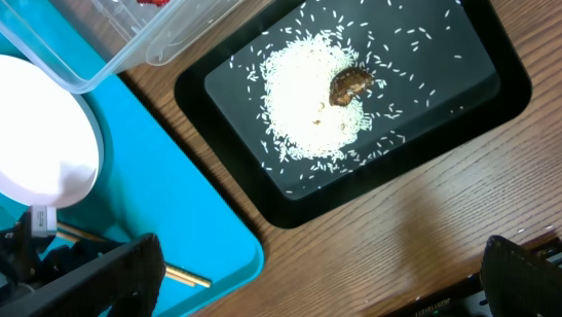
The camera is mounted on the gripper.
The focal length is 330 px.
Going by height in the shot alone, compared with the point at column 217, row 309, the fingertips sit higher.
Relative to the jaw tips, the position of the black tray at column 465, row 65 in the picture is higher.
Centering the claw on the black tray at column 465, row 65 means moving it 5.1 in right and 0.0 in up.
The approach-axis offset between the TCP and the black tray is 8.9 in.
